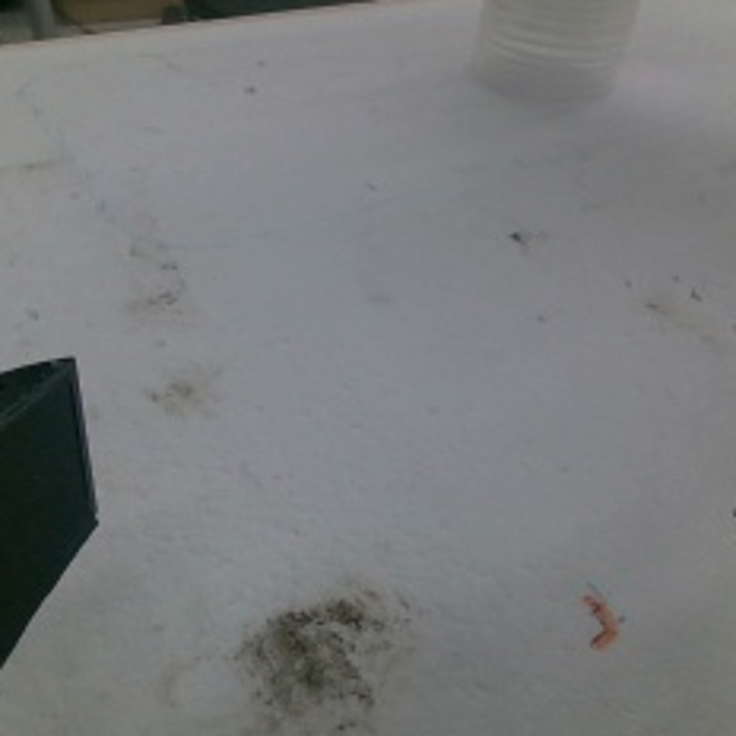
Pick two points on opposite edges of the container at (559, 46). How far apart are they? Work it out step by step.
Actual size ≈ 6.9 cm
Opposite edges: (474, 55), (623, 55)
Size in pixels = 623 − 474 = 149 px
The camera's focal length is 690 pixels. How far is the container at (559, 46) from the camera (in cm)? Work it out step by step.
Depth = focal length × actual size / size in pixels = 690 × 6.9 / 149 = 32.0 cm
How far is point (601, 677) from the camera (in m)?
0.12
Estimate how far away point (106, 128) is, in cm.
27.8
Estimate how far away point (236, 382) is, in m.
0.18
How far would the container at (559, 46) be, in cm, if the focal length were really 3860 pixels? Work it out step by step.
Depth = focal length × actual size / size in pixels = 3860 × 6.9 / 149 = 178.8 cm
